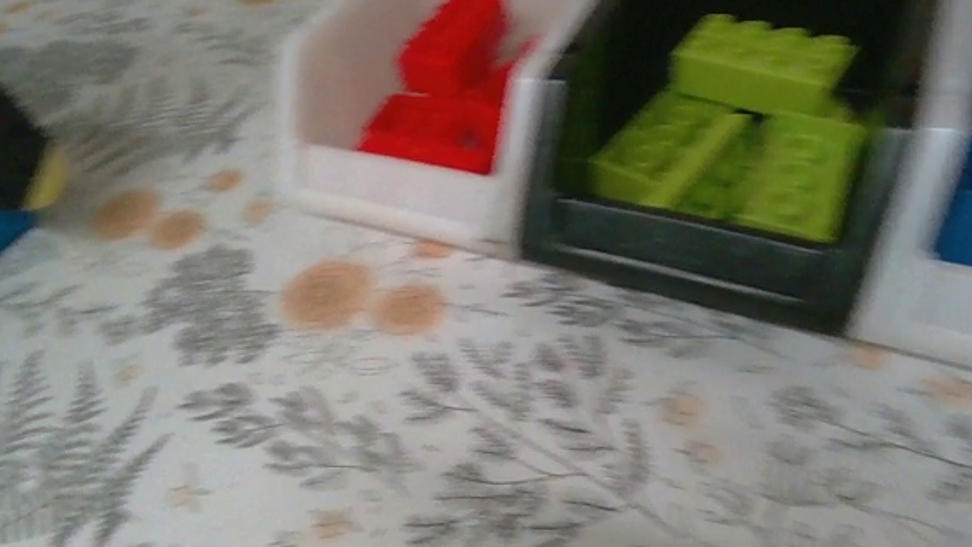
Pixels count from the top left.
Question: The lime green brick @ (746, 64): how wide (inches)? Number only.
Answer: 1.5

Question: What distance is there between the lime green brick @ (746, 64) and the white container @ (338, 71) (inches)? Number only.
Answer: 7.0

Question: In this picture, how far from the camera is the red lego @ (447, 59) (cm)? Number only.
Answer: 31.8

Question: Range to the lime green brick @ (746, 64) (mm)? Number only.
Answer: 276

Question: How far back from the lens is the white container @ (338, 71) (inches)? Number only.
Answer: 12.0

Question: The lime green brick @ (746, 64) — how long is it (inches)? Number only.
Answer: 2.6

